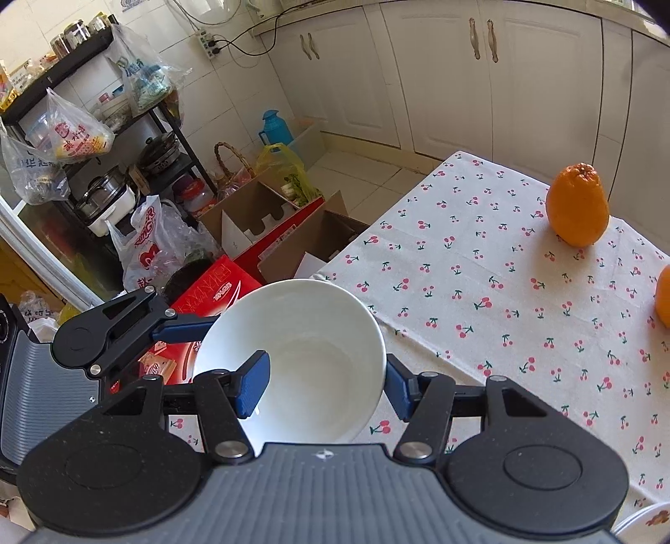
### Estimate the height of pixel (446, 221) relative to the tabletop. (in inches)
0.0 inches

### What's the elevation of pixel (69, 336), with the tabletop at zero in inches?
7.1 inches

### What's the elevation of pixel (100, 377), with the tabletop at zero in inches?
6.5 inches

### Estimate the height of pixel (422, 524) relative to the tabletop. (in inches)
8.3 inches

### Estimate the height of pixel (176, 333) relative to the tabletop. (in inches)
5.4 inches

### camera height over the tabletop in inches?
10.4 inches

